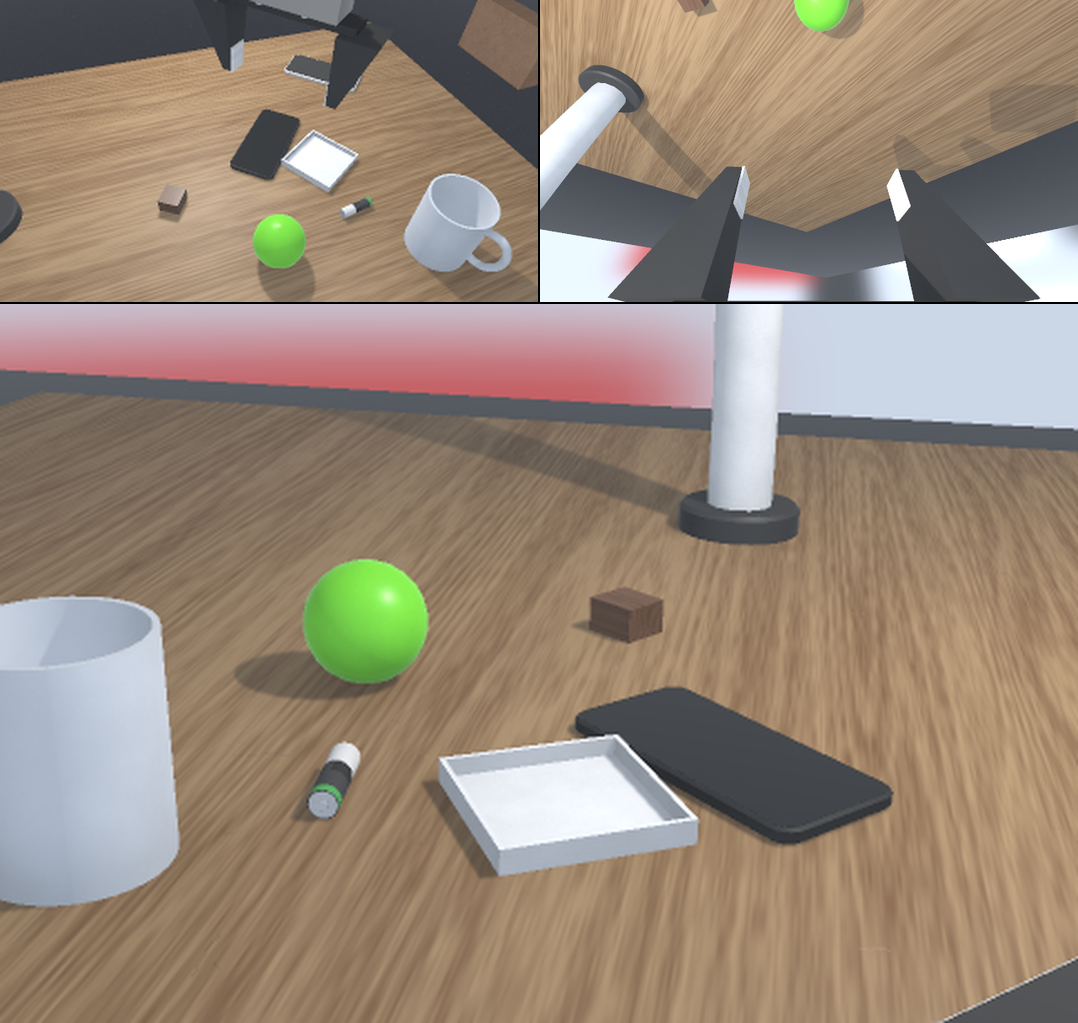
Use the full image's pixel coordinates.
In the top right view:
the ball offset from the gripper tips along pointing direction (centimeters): 21
